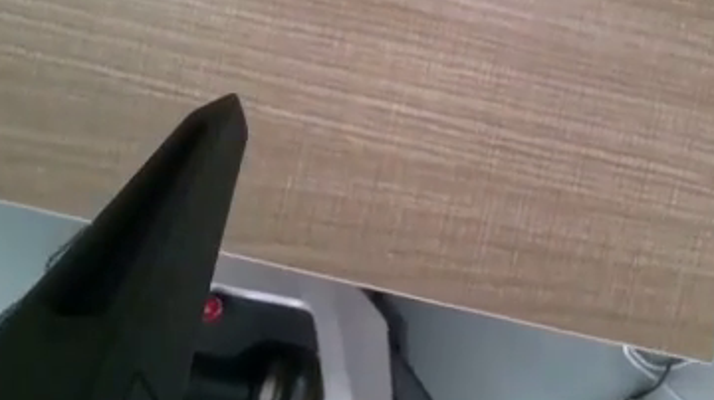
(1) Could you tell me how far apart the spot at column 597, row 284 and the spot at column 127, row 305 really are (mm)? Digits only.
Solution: 207
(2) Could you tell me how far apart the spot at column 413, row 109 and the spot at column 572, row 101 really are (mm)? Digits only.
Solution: 63
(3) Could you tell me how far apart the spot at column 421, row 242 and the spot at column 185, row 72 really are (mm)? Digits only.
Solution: 117
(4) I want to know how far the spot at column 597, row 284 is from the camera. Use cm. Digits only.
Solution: 24.9
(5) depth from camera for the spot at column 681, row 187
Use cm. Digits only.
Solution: 24.0
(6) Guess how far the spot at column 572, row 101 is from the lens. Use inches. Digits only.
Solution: 9.6
